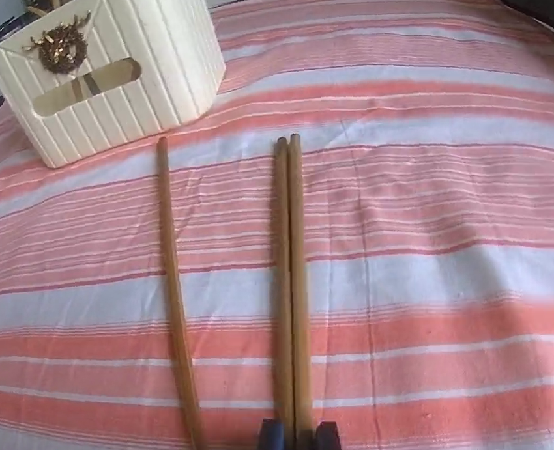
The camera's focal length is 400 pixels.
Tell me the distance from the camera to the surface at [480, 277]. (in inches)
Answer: 5.7
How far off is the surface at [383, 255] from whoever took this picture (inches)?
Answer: 6.4
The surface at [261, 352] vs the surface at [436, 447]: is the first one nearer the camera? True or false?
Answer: false
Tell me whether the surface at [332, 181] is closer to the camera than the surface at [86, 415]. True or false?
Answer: false
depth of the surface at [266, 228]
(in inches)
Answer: 7.4
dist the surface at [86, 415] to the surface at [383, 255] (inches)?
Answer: 5.5
